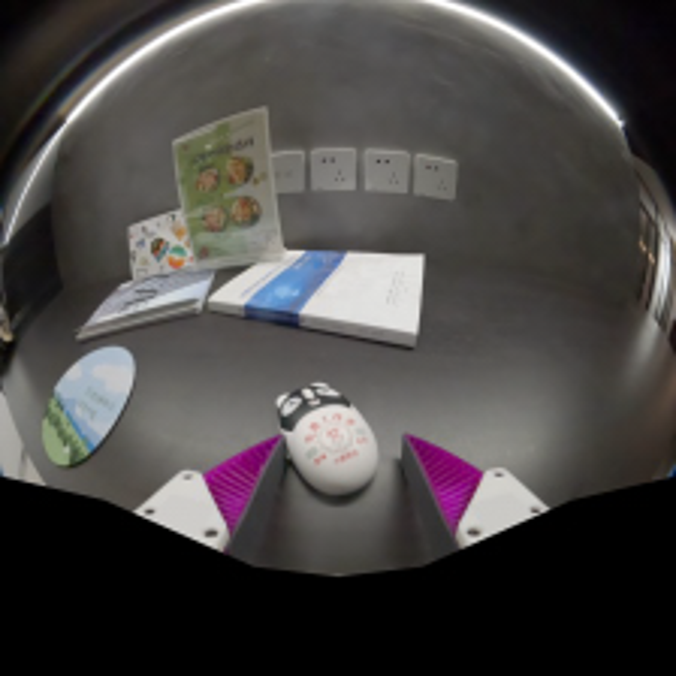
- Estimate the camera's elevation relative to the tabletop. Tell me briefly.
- It's 185 millimeters up.
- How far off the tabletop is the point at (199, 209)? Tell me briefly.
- It's 144 millimeters up.
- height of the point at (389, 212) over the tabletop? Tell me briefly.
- Its height is 104 millimeters.
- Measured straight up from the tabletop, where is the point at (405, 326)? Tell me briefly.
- It's 21 millimeters up.
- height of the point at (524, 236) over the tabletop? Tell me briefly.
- It's 98 millimeters up.
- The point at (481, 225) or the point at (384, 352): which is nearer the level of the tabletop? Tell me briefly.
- It's the point at (384, 352).
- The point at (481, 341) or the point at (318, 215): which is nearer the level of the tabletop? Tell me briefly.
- The point at (481, 341) is lower.
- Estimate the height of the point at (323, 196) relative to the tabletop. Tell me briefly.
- It's 135 millimeters up.
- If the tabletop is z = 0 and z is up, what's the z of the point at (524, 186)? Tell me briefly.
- Its height is 222 millimeters.
